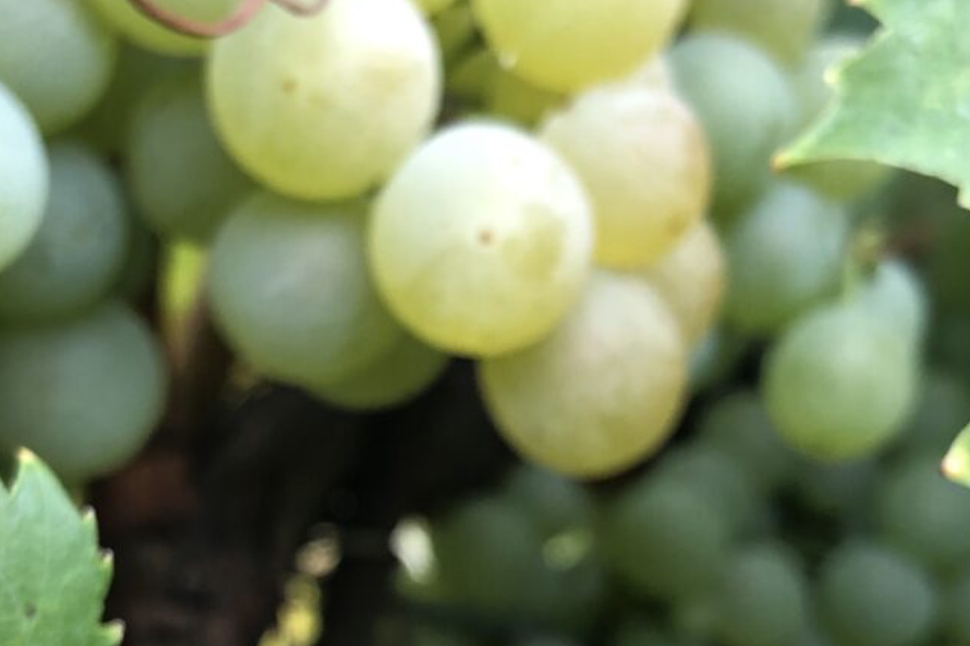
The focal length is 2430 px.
lens-to-pale yellow grape at 481,240 distance	15.0cm
Euclidean the pale yellow grape at 481,240–the spot at pixel 8,205	2.9cm
range to the spot at pixel 849,318	18.1cm
point-to-point distance the spot at pixel 849,318–the spot at pixel 537,216	3.8cm
sensor-to-spot at pixel 67,22 distance	15.9cm
the spot at pixel 8,205 depth (from camera)	15.0cm
